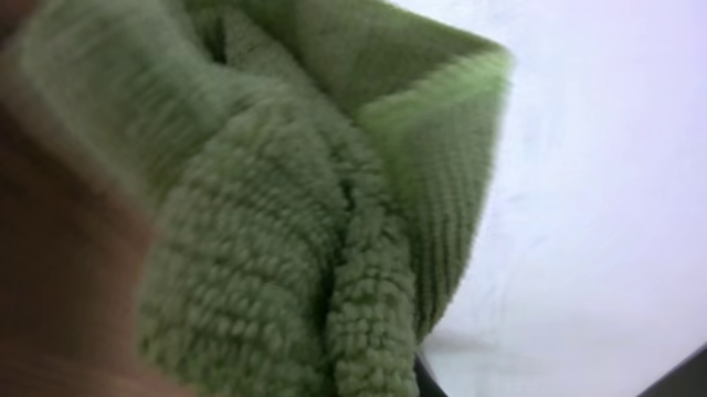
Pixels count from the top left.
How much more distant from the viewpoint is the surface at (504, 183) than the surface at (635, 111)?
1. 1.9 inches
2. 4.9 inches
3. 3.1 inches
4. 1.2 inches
3
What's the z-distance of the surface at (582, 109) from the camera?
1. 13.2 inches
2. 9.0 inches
2
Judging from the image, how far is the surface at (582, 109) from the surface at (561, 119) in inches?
0.5 inches
